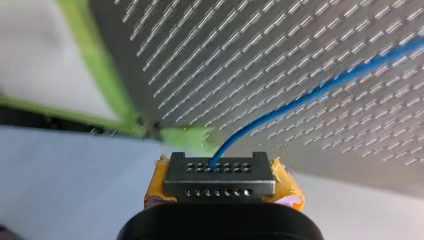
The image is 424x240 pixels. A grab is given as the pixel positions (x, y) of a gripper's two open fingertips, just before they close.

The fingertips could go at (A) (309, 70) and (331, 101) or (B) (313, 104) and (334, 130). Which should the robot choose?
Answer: A

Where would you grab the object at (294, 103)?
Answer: [[317, 71], [335, 95]]

